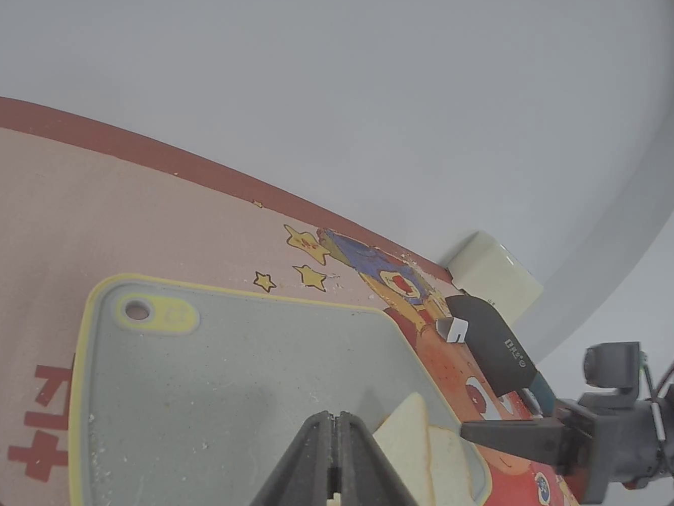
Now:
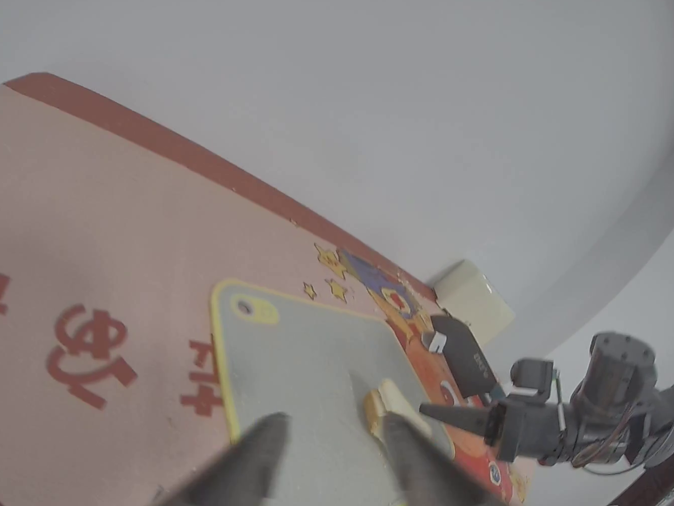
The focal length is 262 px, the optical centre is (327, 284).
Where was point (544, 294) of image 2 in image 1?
[568, 262]
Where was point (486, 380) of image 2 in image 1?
[523, 371]
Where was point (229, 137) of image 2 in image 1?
[172, 121]
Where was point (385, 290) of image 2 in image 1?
[385, 274]
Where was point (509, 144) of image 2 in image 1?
[507, 89]
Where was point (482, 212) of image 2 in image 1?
[489, 172]
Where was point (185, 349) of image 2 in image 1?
[28, 378]
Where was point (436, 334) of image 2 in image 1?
[455, 320]
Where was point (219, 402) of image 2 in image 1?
[62, 460]
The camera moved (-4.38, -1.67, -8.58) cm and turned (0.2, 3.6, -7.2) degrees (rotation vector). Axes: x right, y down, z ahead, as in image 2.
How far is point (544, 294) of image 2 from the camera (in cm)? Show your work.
Match in image 1: (568, 262)
Lens distortion: too large to triangulate
Depth by eye ≈ 124.7 cm
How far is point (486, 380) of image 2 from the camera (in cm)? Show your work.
Match in image 1: (523, 371)
Lens distortion: too large to triangulate
Depth by eye ≈ 38.4 cm
